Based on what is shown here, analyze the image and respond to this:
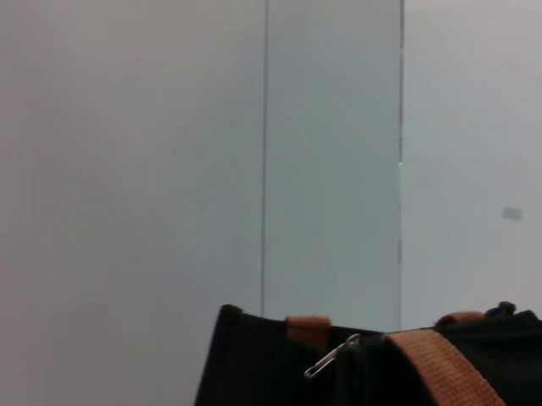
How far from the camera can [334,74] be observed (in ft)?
2.755

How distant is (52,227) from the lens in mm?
485

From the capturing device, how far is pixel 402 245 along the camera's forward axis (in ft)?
3.331

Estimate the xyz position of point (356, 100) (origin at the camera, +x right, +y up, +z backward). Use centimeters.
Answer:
(15.8, 18.3, -89.4)

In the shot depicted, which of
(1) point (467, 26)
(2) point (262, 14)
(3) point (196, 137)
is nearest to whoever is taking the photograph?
(3) point (196, 137)

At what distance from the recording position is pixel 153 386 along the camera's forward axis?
1.889ft

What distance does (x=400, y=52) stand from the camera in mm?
1015

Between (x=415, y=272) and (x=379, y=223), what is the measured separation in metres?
0.126

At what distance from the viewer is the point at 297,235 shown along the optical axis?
2.550ft

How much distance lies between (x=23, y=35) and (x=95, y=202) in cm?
16.4

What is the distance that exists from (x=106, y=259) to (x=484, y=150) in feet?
2.322

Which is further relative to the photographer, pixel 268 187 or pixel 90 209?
pixel 268 187

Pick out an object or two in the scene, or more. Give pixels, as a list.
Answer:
- bag [263, 372]

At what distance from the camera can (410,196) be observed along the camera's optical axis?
1.005 meters

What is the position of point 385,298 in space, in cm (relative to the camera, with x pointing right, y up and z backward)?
(22.9, -17.7, -98.6)

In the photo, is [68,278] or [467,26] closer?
[68,278]

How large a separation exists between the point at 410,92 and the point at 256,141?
44.7cm

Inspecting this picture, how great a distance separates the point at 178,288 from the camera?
0.601 m
